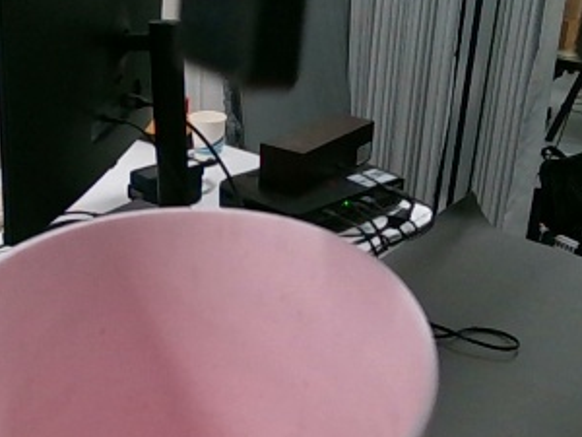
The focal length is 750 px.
Q: camera to the surface at (45, 8) longer than camera to the surface at (573, 397)?
(A) No
(B) Yes
A: A
Q: I'd like the distance from the camera to the surface at (365, 265).
(A) 5 in
(B) 3 in
A: A
Q: For the surface at (229, 272) and the surface at (491, 302), which is farther from the camera?
(A) the surface at (229, 272)
(B) the surface at (491, 302)
A: B
Q: How far into the scene is the surface at (441, 121), counting from the camera?
(A) 55 in
(B) 37 in
(C) 82 in
A: A
Q: Distance of the surface at (47, 96) from the lens?
(A) 57 in
(B) 20 in
(C) 40 in
(D) 28 in
A: D
